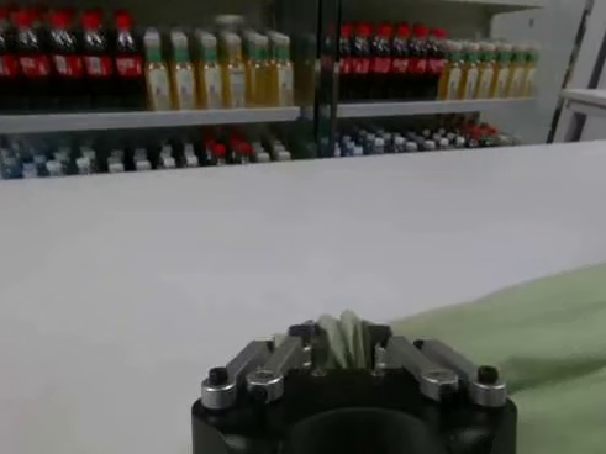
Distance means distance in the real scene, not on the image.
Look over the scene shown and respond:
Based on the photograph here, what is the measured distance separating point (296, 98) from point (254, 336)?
3.585 feet

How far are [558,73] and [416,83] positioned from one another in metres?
0.576

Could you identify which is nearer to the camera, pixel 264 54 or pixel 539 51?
pixel 264 54

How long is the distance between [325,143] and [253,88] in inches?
10.66

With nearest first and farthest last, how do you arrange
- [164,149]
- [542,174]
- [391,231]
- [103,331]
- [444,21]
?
[103,331], [391,231], [542,174], [164,149], [444,21]

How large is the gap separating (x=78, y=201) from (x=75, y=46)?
0.807 metres

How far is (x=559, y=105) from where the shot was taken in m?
1.500

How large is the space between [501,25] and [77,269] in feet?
6.580

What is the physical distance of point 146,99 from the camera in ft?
3.789

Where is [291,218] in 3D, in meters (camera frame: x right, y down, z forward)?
(-0.012, -0.008, 0.438)

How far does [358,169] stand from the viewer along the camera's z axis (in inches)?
22.31

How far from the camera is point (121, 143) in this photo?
1344 millimetres

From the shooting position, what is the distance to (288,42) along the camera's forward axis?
3.994ft

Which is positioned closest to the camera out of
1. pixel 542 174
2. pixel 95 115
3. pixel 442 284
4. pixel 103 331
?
pixel 103 331

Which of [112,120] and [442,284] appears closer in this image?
[442,284]

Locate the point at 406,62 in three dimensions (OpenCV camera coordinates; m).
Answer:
(0.346, -0.548, 1.353)

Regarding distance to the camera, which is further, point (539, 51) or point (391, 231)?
point (539, 51)

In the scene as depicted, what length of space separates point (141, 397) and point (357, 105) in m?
1.231

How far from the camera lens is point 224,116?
1.199m

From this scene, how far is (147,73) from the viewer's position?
1.119 meters

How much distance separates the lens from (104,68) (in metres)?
1.077

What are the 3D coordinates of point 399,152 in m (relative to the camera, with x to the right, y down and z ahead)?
(0.347, -0.268, 1.461)

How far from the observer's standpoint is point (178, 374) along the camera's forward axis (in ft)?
0.839
